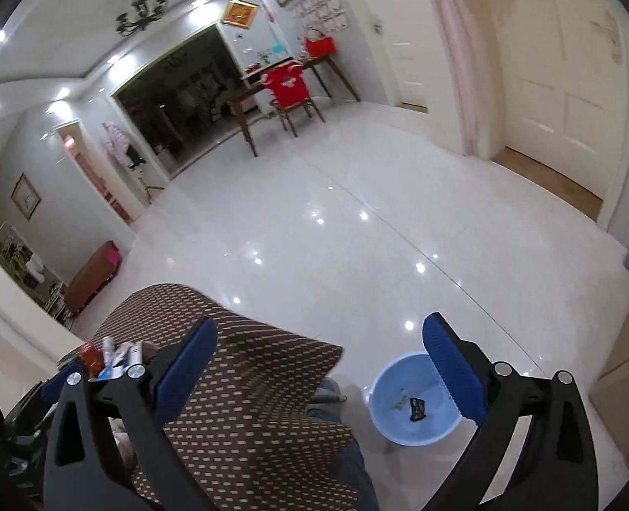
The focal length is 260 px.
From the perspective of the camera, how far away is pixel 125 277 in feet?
7.598

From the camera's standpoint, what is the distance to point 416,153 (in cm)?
159.2

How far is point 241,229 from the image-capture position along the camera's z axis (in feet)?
5.998

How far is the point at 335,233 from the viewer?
4.594 feet

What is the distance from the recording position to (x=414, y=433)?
1.980 ft

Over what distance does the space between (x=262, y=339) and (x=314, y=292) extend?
0.892 metres

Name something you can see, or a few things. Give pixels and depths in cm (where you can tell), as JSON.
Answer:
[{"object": "table", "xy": [244, 383], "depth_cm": 23.5}, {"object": "jeans-clad leg", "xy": [352, 467]}, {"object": "light blue bin", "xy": [415, 404], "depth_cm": 66.2}]

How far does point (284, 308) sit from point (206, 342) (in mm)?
1129

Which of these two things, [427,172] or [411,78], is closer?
[427,172]

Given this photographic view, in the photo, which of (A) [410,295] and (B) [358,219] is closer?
(A) [410,295]

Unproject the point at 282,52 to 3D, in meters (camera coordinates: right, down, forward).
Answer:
(-0.571, -3.416, 3.331)

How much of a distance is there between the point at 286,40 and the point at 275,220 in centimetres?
348.6

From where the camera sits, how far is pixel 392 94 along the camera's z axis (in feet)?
7.281

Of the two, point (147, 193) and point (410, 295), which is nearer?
point (410, 295)

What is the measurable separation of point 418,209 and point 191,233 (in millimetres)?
1902

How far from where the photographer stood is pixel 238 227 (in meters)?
1.866

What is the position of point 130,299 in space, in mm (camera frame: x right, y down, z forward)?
(-375, 93, 424)

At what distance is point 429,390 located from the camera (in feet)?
2.225
